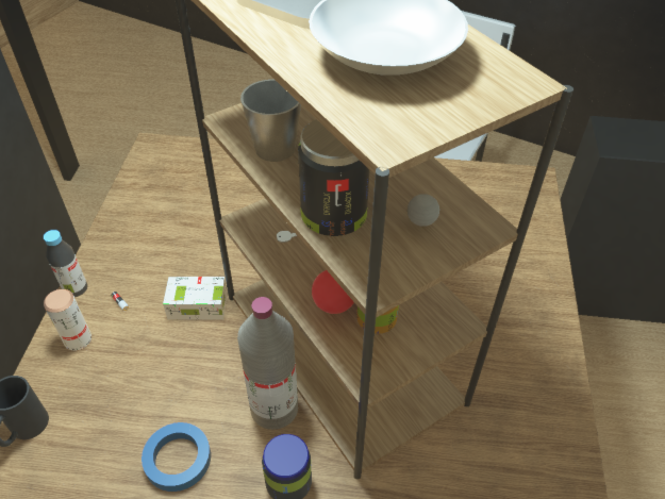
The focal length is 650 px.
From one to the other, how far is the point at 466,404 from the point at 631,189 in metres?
1.18

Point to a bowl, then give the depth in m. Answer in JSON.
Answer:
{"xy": [388, 30], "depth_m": 0.774}

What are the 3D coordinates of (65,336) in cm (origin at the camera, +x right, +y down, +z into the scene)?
(-50.7, 16.6, 124.8)

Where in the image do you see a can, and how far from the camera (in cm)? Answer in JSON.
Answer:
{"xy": [67, 319], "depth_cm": 121.3}

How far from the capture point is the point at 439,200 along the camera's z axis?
91.1cm

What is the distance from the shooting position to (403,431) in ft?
3.82

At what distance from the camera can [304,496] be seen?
3.577 ft

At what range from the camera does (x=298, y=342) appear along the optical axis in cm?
129.0

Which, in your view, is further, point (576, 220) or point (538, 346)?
point (576, 220)

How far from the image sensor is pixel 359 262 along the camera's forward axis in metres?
0.83

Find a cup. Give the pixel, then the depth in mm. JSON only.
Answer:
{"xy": [271, 128], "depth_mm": 907}

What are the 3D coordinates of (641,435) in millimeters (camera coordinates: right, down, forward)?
(1036, 625, 2193)

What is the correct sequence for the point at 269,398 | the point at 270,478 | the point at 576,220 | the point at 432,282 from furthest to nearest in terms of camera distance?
the point at 576,220, the point at 269,398, the point at 270,478, the point at 432,282

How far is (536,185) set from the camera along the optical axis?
801 millimetres

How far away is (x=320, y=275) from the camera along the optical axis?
1.03 meters

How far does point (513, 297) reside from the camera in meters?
1.38

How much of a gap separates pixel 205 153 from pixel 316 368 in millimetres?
457

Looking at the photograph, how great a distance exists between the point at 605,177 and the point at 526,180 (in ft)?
1.74

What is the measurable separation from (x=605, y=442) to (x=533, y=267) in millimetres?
1062

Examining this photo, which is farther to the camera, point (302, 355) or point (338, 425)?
point (302, 355)

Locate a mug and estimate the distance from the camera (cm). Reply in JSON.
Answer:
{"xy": [19, 416], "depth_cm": 110.9}
